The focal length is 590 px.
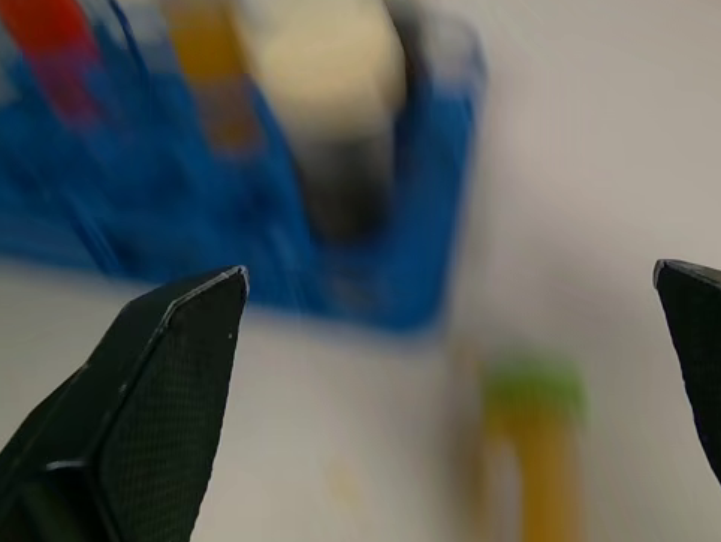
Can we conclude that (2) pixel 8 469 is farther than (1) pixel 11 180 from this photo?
No

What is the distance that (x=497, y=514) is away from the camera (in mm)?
185

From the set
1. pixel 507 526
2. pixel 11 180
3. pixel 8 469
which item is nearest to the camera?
pixel 8 469

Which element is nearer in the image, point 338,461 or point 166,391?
point 166,391

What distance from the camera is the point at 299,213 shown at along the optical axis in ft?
0.76

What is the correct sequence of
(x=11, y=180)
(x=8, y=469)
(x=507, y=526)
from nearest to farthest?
(x=8, y=469), (x=507, y=526), (x=11, y=180)

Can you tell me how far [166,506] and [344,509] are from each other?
0.13 m

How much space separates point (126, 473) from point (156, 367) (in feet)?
0.04

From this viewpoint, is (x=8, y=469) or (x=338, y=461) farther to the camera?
(x=338, y=461)

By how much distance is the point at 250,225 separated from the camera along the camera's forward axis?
0.23 m

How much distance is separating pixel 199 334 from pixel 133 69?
0.24 m

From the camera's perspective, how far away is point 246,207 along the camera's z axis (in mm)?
236

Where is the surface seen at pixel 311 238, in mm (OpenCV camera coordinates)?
(-18, -12, 224)

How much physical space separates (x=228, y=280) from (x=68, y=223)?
0.547 ft

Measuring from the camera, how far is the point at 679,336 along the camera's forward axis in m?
0.09

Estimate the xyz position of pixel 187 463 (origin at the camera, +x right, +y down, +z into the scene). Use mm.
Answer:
(-22, 24, 77)

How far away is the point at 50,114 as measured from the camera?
0.880 feet

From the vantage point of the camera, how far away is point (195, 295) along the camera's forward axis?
0.266 ft

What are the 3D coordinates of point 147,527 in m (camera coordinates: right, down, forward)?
(-0.023, 0.028, 0.067)

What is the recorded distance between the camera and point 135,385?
0.213 ft

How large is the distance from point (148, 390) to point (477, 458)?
152mm

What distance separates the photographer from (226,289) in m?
0.09

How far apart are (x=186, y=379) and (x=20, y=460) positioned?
0.02 metres
